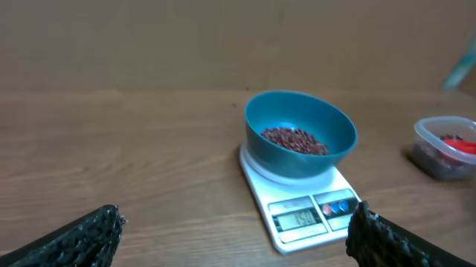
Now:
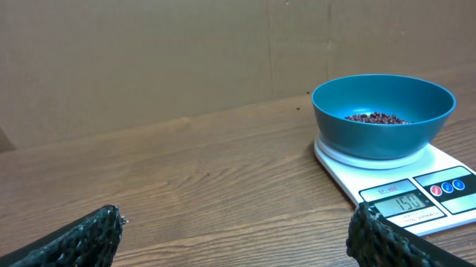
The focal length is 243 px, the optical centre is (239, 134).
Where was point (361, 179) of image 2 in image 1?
[272, 192]
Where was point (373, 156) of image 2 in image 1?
[286, 175]
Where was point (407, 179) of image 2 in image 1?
[308, 197]
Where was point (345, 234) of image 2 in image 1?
[249, 241]
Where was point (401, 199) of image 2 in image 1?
[299, 214]
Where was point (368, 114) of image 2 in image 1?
[292, 129]
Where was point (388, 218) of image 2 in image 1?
[286, 231]
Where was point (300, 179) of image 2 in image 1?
[220, 182]
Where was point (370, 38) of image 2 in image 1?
[311, 51]
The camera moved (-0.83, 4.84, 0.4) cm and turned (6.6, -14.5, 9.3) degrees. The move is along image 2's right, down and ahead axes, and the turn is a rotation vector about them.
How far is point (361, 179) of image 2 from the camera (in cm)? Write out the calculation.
Match in image 1: (272, 192)
Lens distortion: small
Without the rotation = (272, 192) rotated by (-6.6, 14.5, -9.3) degrees = (353, 216)
Shift in y = 216 − 179 = 37 px
Pixels from centre = 216 − 134 = 82 px
Depth = (focal length × move down − pixels from centre × move ahead) ÷ shift = (243 × 4.84 − 82 × 0.4) ÷ 37 = (1176.12 − 32.8) ÷ 37 = 1143.32 ÷ 37 = 30.9 cm
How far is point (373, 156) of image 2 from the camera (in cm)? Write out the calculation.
Match in image 1: (286, 175)
Lens distortion: small
Without the rotation = (286, 175) rotated by (-6.6, 14.5, -9.3) degrees = (366, 195)
Shift in y = 195 − 156 = 39 px
Pixels from centre = 195 − 134 = 61 px
Depth = (focal length × move down − pixels from centre × move ahead) ÷ shift = (243 × 4.84 − 61 × 0.4) ÷ 39 = (1176.12 − 24.4) ÷ 39 = 1151.72 ÷ 39 = 29.5 cm
